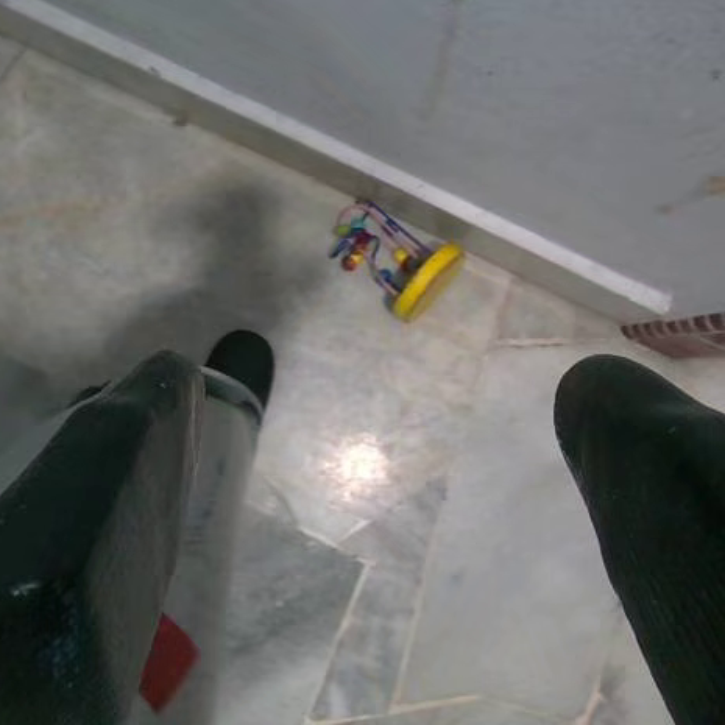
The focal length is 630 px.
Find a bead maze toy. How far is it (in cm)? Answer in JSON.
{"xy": [421, 273], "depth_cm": 55.9}
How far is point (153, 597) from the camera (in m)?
0.079
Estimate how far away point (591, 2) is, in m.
0.266
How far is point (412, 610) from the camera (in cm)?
62.9
